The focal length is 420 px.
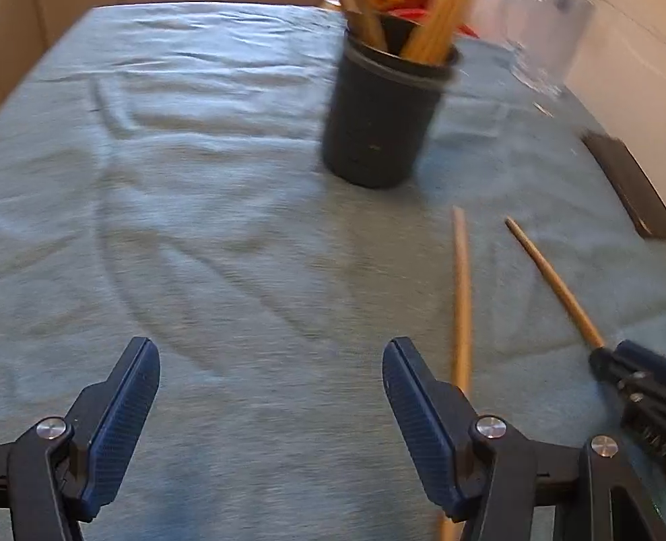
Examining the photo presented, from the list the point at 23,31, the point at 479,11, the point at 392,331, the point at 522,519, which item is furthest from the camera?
the point at 23,31

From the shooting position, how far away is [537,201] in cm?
32.0

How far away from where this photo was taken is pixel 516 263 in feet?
0.893

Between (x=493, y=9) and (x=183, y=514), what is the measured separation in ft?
3.621

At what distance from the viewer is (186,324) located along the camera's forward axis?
198 mm

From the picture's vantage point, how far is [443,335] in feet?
0.742

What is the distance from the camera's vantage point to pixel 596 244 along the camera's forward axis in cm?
30.6

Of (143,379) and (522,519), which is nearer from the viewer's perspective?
(522,519)

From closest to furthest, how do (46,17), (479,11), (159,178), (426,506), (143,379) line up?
(143,379) → (426,506) → (159,178) → (479,11) → (46,17)

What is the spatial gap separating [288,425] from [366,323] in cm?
7.0

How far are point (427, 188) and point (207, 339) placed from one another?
7.58 inches

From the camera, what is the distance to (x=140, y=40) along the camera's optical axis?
36.8 cm

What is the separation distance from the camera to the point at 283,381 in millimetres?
193

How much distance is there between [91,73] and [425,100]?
0.311m

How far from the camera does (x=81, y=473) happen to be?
64 mm

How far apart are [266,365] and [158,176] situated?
0.488 ft

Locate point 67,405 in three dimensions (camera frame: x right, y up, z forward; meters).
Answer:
(-0.120, -0.066, 0.156)

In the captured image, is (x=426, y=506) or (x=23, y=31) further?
(x=23, y=31)

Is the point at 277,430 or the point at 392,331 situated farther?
the point at 392,331

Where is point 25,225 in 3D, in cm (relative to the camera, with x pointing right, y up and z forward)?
(-19.1, 2.5, 20.6)

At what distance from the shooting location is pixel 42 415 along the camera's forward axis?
15.0cm

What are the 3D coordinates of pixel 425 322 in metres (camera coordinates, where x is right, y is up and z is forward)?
(0.052, -0.029, 0.229)

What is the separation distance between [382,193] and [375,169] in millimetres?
21
